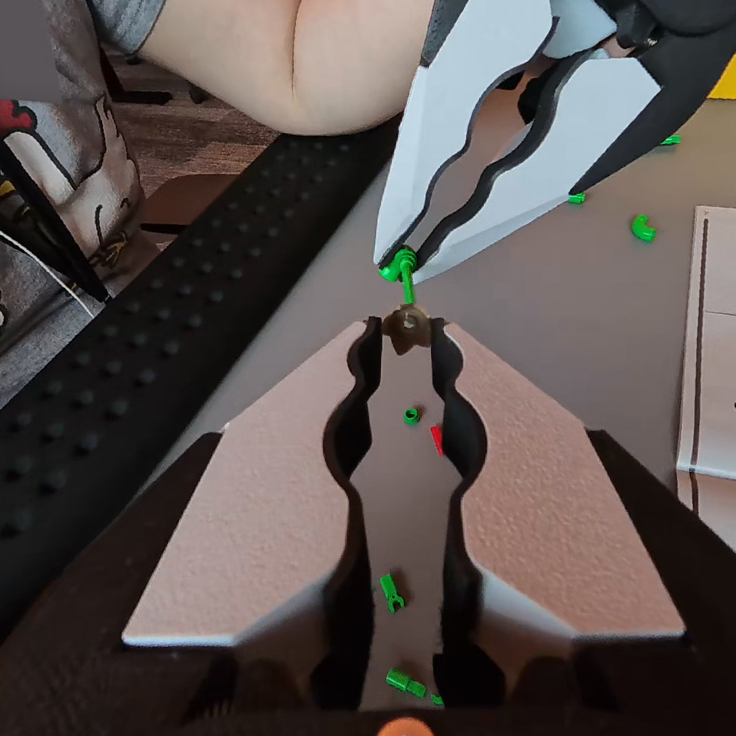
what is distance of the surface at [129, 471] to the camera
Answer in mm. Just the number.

275

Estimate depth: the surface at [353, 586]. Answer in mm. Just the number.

73

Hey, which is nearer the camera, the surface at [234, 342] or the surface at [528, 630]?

surface at [528, 630]

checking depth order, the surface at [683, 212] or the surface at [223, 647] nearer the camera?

surface at [223, 647]

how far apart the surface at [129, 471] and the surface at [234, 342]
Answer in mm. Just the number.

89

